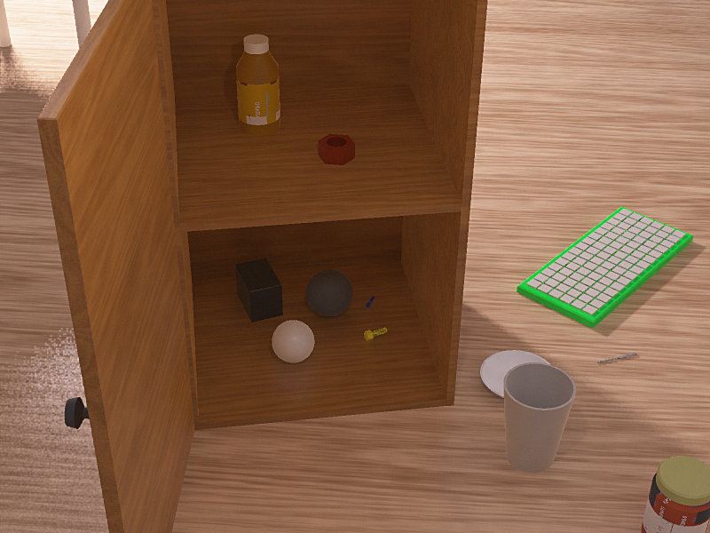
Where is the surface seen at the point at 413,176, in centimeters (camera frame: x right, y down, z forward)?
(6.8, -10.6, 127.6)

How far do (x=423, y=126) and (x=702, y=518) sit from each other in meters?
0.57

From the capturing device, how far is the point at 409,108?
1.42 metres

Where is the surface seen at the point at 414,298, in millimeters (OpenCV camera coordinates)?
(85, 47, 1567)

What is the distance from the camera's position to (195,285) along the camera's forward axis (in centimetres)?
159.5

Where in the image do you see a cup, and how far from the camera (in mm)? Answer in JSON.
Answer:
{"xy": [532, 424], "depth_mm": 1250}

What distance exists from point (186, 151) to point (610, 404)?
24.79 inches

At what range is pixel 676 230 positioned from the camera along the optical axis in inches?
67.68

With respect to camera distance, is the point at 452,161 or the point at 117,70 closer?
the point at 117,70

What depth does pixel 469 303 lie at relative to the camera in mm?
1584

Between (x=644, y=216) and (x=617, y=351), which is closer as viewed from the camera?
(x=617, y=351)

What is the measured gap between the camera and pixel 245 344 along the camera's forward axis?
1485mm

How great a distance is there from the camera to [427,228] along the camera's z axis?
1.43 metres

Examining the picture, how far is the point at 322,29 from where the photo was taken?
1418 mm

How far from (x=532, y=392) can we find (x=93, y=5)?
1.63 meters

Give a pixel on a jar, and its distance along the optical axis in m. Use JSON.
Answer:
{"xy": [679, 497], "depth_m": 1.147}

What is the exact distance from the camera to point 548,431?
125.7 cm

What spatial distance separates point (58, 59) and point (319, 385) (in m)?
1.18

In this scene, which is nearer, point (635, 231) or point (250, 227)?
point (250, 227)
